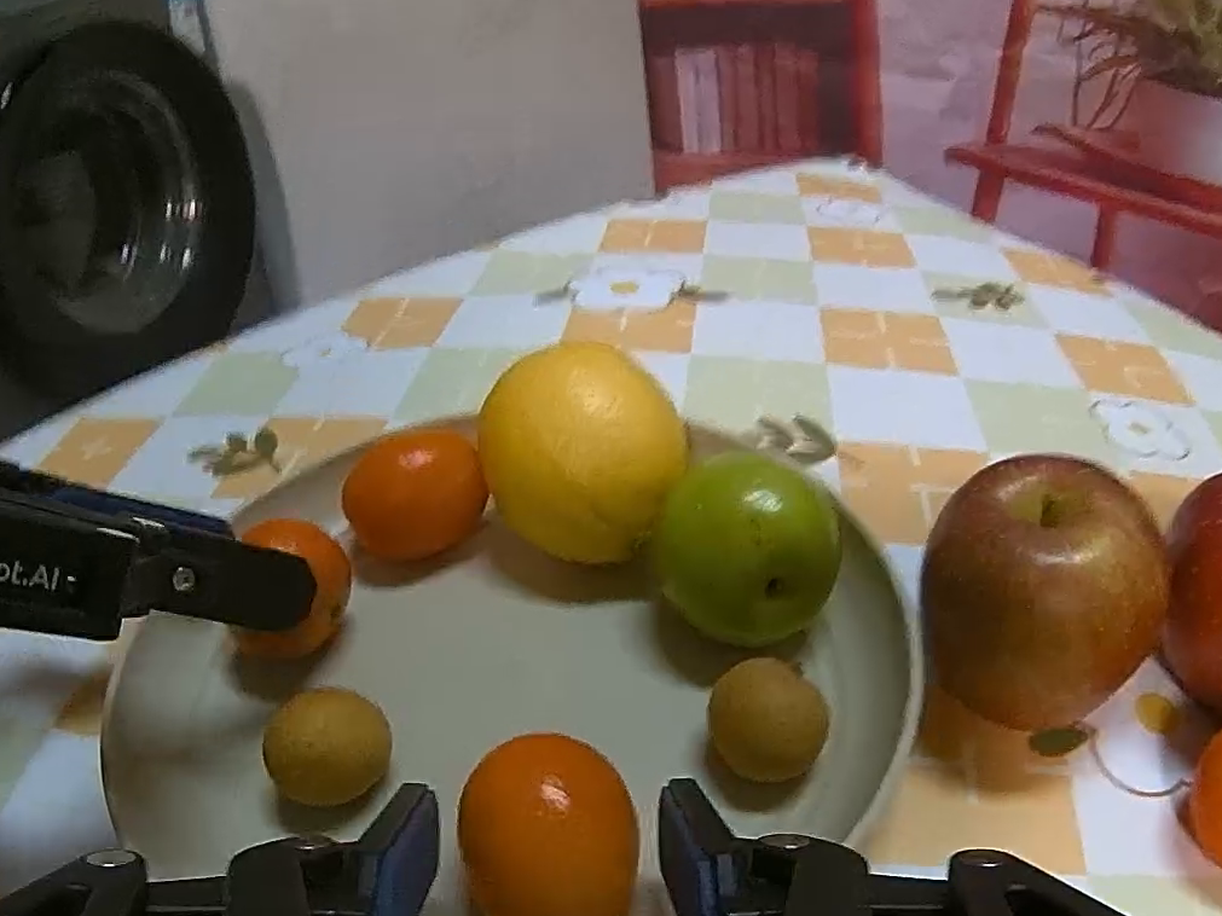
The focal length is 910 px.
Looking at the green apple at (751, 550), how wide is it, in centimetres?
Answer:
4.5 cm or so.
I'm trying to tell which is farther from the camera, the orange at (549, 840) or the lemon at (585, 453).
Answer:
Farther: the lemon
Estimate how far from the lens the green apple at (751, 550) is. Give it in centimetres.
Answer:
About 20.4 cm from the camera.
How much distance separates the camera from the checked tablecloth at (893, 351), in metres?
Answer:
It's about 0.344 m away.
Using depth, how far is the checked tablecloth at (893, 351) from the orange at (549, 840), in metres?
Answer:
Estimated: 0.288 m.
